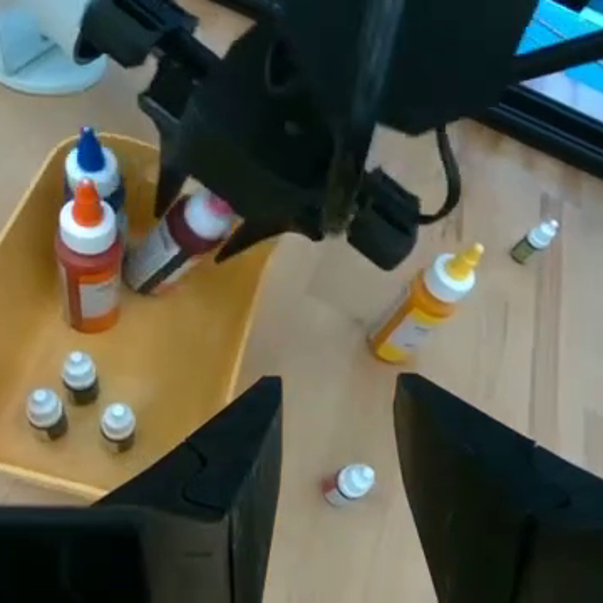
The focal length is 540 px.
### Which way is the pink-capped dark red bottle at <176, 238> from the fingertips, left or right, and how far, in millimeters?
68 to the left

### What depth does the camera see the pink-capped dark red bottle at <176, 238> at, in millimeters? Digits only.
311

